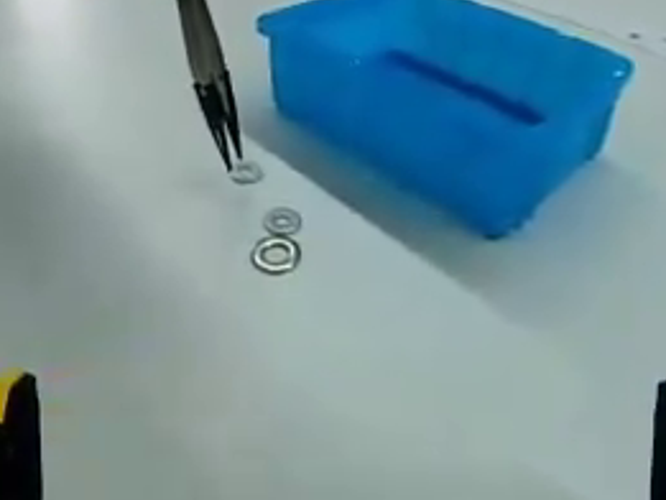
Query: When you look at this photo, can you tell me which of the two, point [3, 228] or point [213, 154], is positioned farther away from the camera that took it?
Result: point [213, 154]
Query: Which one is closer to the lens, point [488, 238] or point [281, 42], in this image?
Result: point [488, 238]
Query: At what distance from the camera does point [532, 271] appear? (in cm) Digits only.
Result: 20.3
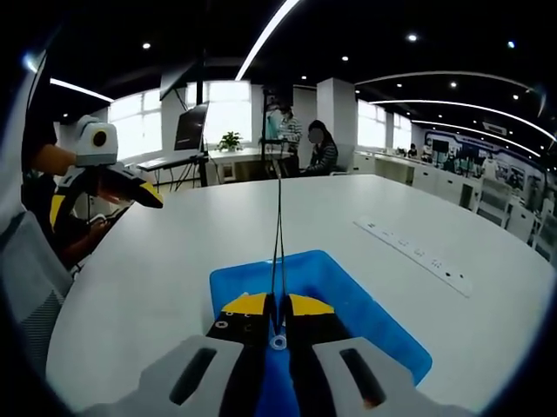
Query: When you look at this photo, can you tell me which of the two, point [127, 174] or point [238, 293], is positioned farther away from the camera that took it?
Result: point [127, 174]
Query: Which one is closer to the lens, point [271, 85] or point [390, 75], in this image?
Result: point [271, 85]
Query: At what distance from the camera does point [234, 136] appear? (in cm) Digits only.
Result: 291.6
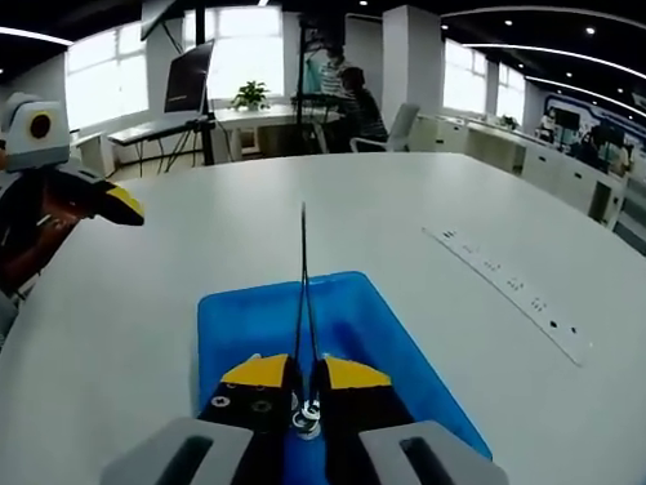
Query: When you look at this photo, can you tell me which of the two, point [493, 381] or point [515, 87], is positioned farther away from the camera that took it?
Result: point [515, 87]
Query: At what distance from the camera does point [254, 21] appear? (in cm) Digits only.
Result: 312.9
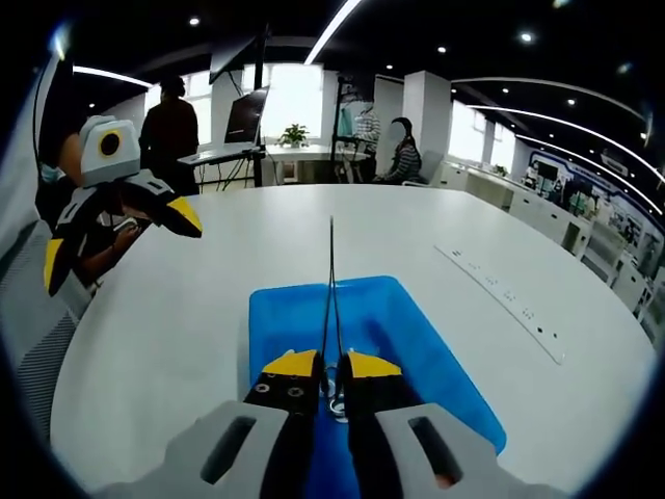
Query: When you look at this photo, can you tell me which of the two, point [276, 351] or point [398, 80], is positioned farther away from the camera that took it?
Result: point [398, 80]
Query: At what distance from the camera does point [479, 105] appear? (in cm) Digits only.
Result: 353.9
